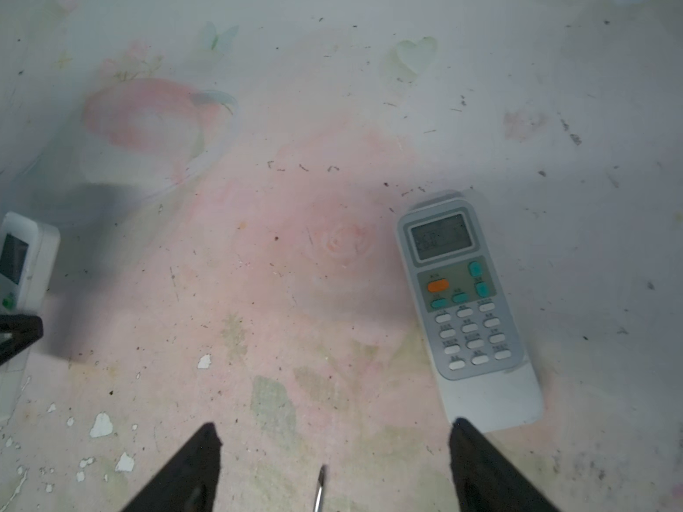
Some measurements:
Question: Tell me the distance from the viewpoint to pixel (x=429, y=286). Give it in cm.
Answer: 19.4 cm

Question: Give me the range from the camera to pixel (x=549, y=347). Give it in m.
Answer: 0.190 m

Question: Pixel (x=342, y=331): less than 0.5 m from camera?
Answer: yes

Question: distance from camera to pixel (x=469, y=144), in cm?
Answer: 22.9 cm

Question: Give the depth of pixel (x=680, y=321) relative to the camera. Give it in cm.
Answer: 18.3 cm

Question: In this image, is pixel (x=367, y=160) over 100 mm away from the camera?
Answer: yes

